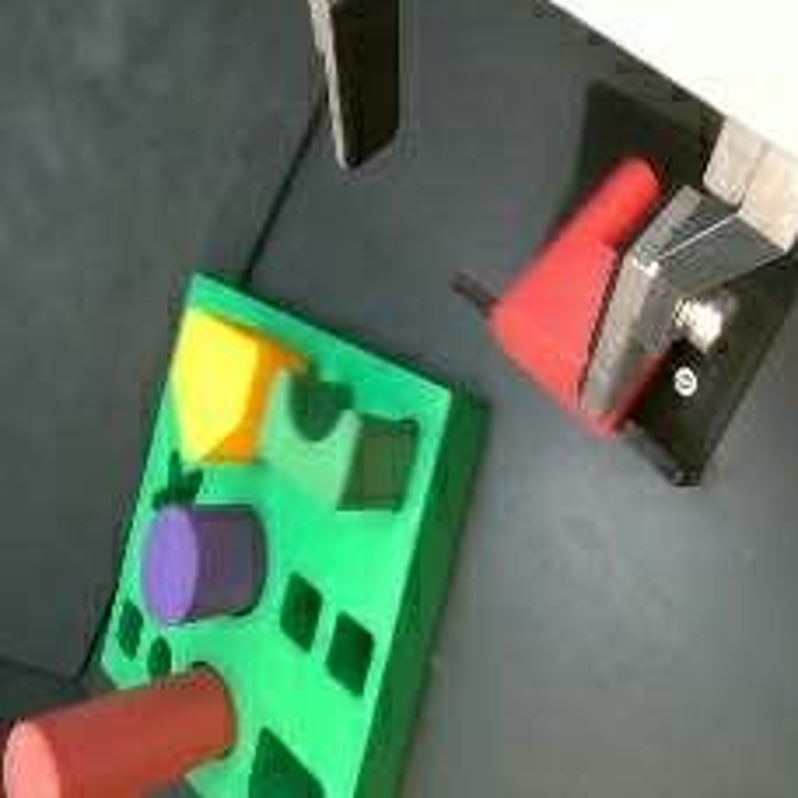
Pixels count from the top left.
> Along the viewing direction, how far away is the board at (407, 624) in cm? A rough figure will do. Leave out the unit.
30
> depth from camera for the purple peg at (201, 561)
[cm] A rough figure will do. Leave out the unit.
29
> What's the overall length of the purple peg at (201, 561) in cm? A rough figure will do. Leave out the unit.
6
